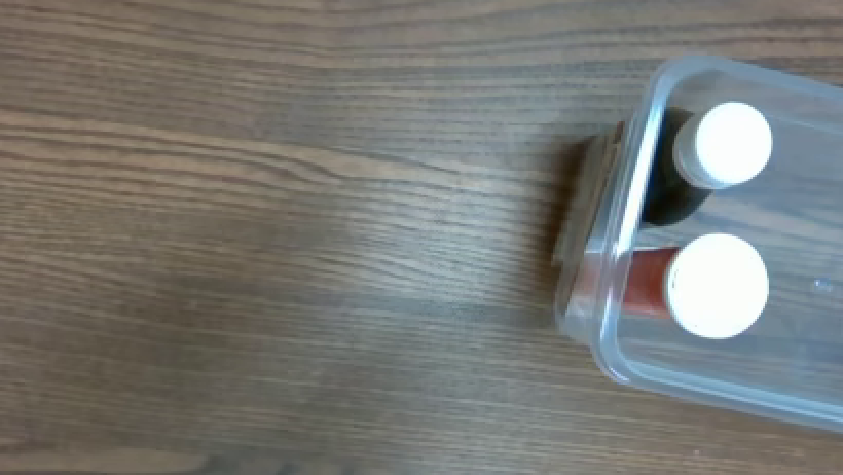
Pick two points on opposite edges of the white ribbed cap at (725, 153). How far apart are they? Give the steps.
True span ≈ 2.8 cm
Edges: (712, 108), (734, 184)
Span in pixels = √((734 - 712)² + (184 - 108)²) = 79 px
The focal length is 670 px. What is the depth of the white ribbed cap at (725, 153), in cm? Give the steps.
Depth = focal length · true span / span in pixels = 670 · 2.8 / 79 = 23.7 cm
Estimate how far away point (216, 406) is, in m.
0.339
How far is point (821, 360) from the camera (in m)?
0.373
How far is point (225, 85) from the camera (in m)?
0.333
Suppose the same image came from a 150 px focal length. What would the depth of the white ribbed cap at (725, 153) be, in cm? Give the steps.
Depth = focal length · true span / span in pixels = 150 · 2.8 / 79 = 5.3 cm
